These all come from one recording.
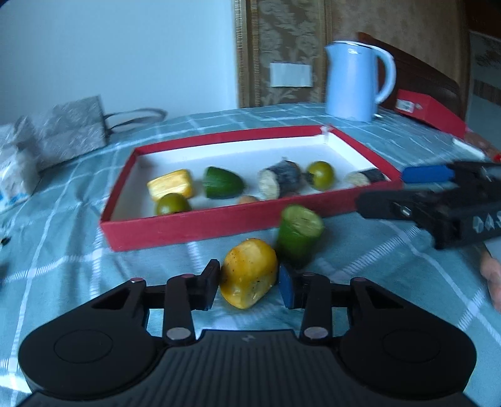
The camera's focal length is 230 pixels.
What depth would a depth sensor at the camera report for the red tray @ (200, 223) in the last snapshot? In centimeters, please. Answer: 18.4 cm.
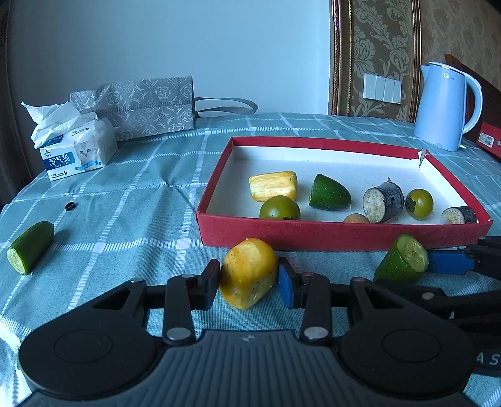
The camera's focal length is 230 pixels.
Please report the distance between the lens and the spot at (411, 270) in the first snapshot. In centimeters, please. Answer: 15.6 cm.
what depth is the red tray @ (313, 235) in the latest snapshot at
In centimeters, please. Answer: 17.0 cm.
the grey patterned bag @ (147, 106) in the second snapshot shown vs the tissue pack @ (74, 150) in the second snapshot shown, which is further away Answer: The grey patterned bag.
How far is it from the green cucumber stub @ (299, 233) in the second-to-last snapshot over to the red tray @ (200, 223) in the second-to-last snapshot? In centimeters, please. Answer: 7.8 cm.
